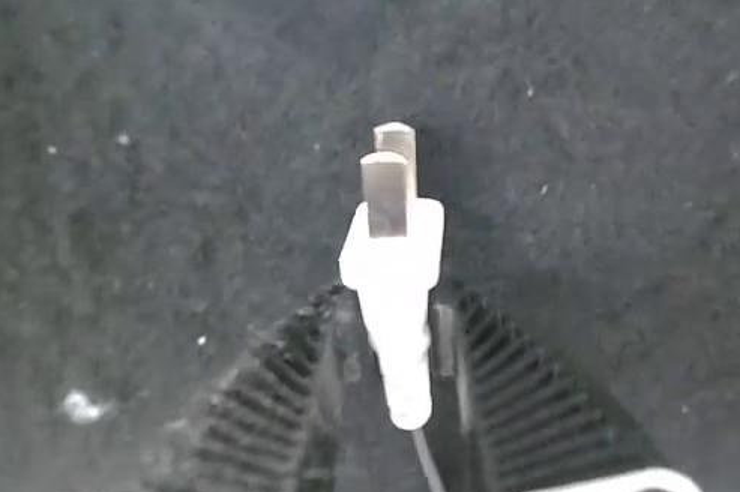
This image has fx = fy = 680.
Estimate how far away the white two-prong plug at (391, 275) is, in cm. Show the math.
Physical size ~ 1.5 cm
Edges: (340, 272), (437, 279)
Size in pixels = sqrt((437 - 340)**2 + (279 - 272)**2) = 97 px
Distance from the camera = focal length * physical size / size in pixels = 680 * 1.5 / 97 = 10.5 cm
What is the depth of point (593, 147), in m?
0.11
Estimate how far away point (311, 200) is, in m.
0.11
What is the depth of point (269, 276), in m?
0.12
